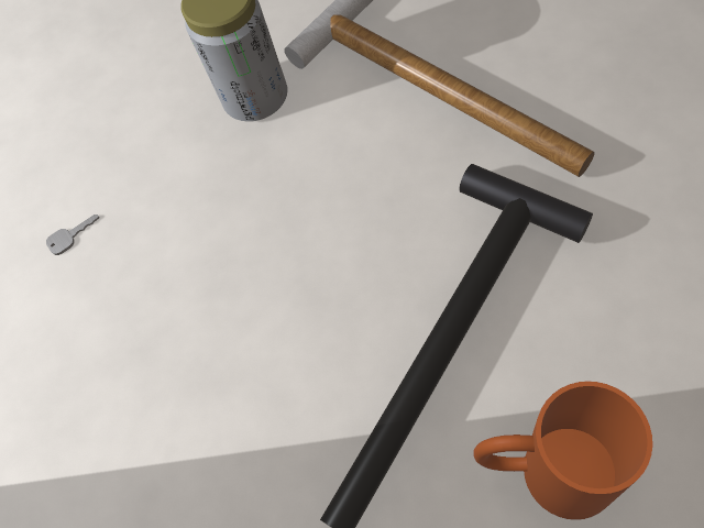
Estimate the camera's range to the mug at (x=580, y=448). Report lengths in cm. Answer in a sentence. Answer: From the look of it, the mug at (x=580, y=448) is 52.4 cm from the camera.
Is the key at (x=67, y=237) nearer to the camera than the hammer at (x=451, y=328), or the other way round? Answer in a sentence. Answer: Between the key at (x=67, y=237) and the hammer at (x=451, y=328), the nearer to the camera turns out to be the hammer.
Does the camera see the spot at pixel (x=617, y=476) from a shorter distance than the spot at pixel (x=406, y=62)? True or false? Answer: true
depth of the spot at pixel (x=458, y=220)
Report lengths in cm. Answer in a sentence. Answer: The depth of the spot at pixel (x=458, y=220) is 62.7 cm.
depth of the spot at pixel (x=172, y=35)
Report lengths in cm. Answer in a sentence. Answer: Measured from the camera, the spot at pixel (x=172, y=35) is 77.8 cm away.
